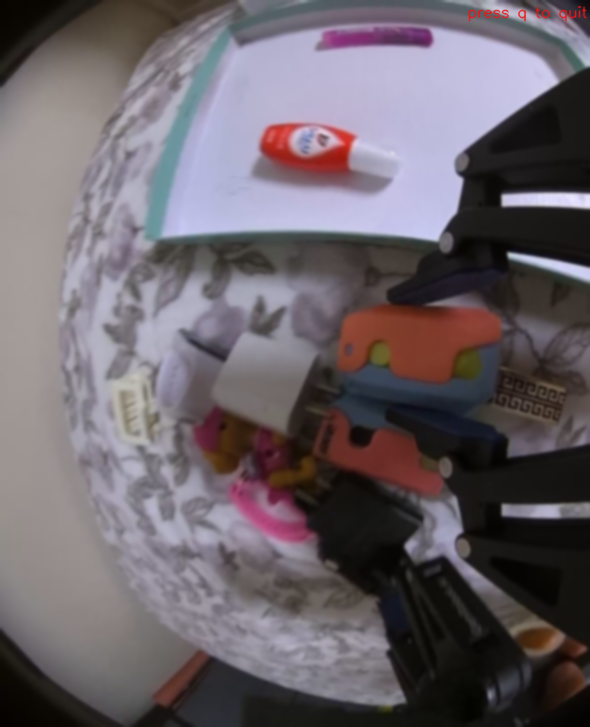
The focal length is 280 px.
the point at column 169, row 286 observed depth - 0.173 m
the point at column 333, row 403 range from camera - 0.134 m
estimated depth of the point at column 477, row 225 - 0.061 m
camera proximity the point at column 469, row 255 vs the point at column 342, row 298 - the point at column 469, row 255
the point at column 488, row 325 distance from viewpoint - 0.087 m
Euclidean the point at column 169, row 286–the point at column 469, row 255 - 0.182 m
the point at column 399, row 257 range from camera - 0.130 m
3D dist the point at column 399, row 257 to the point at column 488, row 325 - 0.061 m
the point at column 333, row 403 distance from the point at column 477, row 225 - 0.100 m
